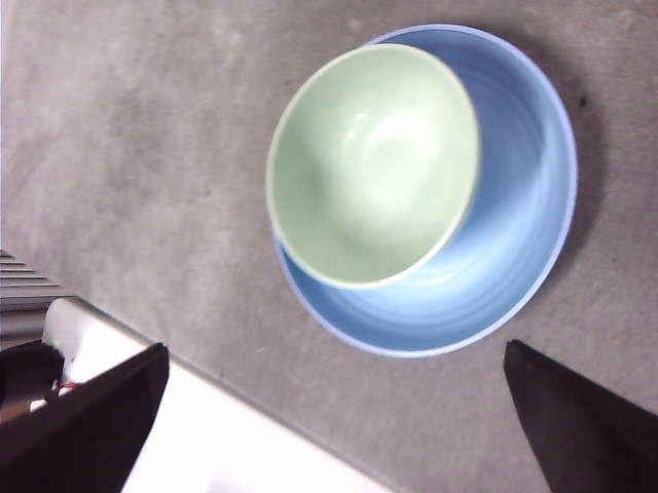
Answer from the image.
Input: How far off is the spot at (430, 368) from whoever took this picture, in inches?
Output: 11.6 inches or so.
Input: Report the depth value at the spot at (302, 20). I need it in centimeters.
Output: Estimated at 36.5 centimeters.
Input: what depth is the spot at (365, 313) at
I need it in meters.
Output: 0.311 meters or so.
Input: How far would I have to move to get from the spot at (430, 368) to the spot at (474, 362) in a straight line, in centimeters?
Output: I'd say 2.9 centimeters.
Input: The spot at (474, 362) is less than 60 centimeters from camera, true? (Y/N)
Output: Y.
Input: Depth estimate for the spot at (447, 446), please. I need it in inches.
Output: Close to 11.3 inches.
